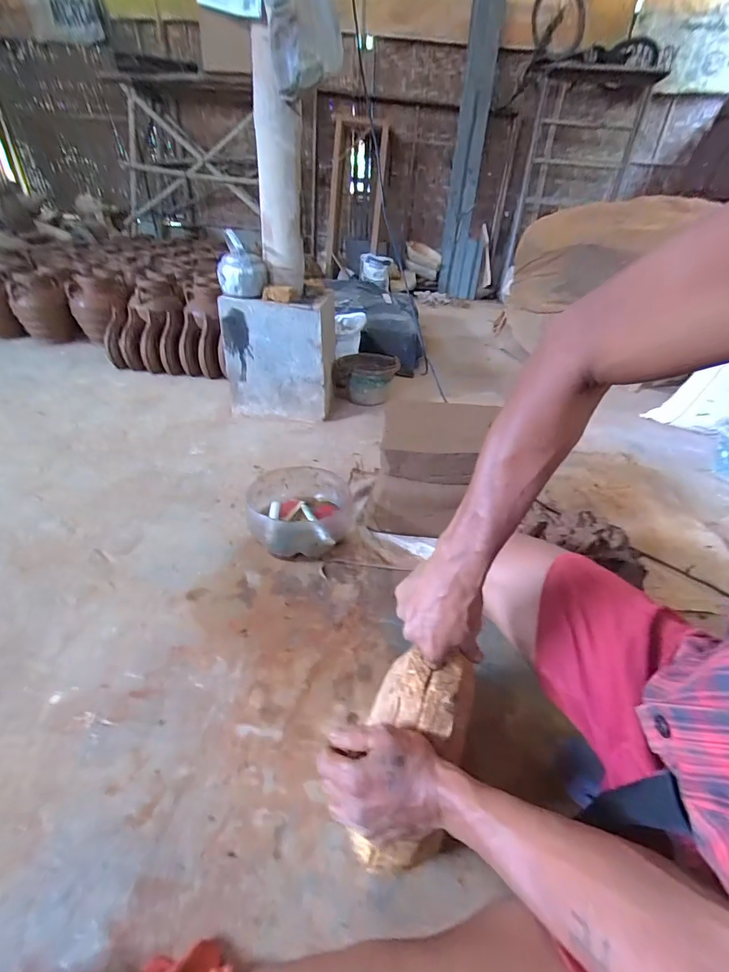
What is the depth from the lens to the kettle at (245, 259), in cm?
137.9
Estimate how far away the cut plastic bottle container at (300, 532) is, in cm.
100.2
